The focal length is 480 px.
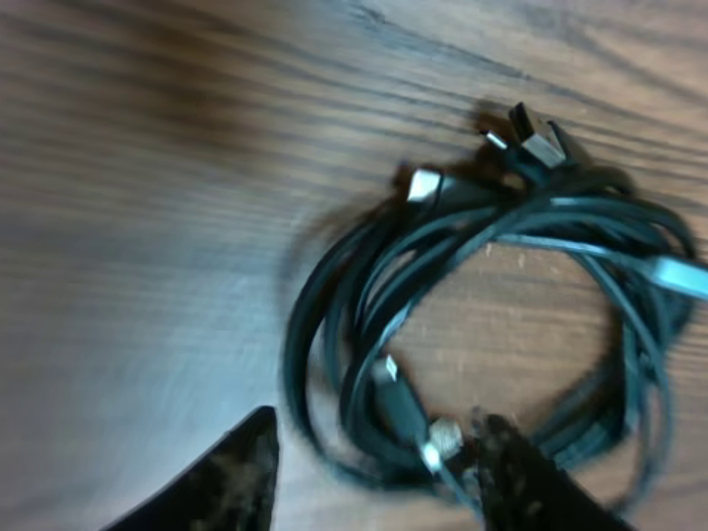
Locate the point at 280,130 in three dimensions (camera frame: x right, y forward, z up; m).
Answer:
(-0.018, 0.121, 0.034)

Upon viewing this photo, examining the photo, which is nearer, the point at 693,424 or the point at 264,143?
the point at 264,143

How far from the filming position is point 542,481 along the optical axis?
6.4 centimetres

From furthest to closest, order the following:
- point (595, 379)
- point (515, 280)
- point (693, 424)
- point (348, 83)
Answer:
point (693, 424)
point (595, 379)
point (515, 280)
point (348, 83)

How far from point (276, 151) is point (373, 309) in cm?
5.0

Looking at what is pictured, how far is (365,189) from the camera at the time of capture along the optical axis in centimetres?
13.1

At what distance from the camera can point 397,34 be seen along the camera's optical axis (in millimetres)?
115

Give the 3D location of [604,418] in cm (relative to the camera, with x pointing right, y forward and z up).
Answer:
(9.8, 18.0, -6.0)

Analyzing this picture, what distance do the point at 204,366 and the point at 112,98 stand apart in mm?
78

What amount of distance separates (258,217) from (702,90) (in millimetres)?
133

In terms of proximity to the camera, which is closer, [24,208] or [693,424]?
[24,208]

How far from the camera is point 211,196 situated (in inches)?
4.95

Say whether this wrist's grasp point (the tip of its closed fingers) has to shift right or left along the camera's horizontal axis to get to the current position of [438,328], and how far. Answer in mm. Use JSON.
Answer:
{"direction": "right", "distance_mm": 22}

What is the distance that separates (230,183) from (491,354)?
10.3cm

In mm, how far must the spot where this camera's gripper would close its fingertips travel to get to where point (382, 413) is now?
67

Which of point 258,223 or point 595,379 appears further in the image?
point 595,379

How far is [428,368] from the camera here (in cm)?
16.3

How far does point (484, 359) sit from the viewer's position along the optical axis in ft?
0.54

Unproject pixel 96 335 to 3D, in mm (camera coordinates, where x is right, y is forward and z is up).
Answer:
(-72, 138, -20)

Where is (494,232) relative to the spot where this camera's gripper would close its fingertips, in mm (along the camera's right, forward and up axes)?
(32, 29, 43)

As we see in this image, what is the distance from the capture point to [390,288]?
0.13 m

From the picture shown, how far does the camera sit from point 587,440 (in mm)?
181

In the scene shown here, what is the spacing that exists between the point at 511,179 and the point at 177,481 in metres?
0.11

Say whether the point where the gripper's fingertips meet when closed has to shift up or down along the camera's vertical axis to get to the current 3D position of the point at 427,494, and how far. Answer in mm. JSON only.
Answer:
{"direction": "down", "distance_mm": 60}

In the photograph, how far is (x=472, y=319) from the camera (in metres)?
0.16

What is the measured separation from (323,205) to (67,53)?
0.07m

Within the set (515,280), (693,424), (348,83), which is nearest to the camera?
(348,83)
